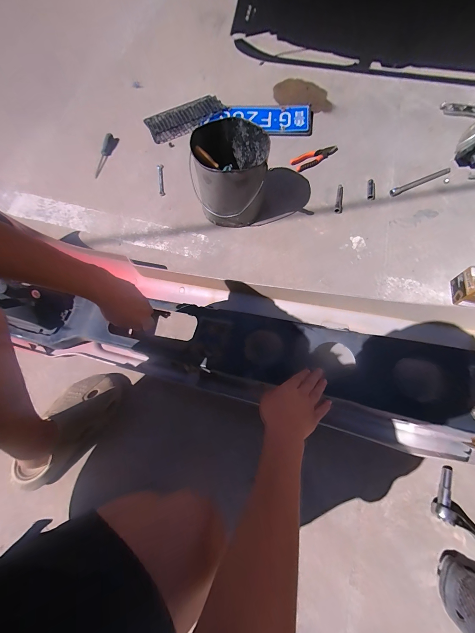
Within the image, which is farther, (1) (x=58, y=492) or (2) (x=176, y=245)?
(2) (x=176, y=245)

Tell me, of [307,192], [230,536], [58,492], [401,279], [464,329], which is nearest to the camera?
[230,536]

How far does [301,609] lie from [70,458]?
23.13 inches

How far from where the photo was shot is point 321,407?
45.1cm

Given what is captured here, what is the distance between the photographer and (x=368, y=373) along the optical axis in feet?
1.620

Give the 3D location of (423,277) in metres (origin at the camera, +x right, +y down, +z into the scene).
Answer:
(0.567, -0.120, 0.796)

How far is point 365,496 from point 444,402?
310 mm

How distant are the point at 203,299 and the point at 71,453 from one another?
0.485 m

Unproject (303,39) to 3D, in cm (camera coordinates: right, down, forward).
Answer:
(28.9, -121.0, 114.0)

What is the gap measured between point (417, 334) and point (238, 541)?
55.0 centimetres

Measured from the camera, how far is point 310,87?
3.721 ft

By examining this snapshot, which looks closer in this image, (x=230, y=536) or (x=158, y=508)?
(x=230, y=536)

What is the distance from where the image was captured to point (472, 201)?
88.5cm

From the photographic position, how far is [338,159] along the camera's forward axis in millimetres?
970

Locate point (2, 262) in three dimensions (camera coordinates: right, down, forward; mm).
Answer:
(-274, -63, 305)

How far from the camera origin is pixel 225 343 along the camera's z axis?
0.580m

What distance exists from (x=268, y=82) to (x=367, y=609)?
167.9 cm

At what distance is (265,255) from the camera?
85.0 cm

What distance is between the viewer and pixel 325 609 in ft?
1.701

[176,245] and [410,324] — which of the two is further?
[176,245]

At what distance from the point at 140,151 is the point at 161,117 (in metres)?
0.154

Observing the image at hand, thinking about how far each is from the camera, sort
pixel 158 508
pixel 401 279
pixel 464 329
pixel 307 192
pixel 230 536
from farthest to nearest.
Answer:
pixel 307 192 > pixel 401 279 > pixel 464 329 > pixel 158 508 > pixel 230 536

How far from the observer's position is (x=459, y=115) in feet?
3.334
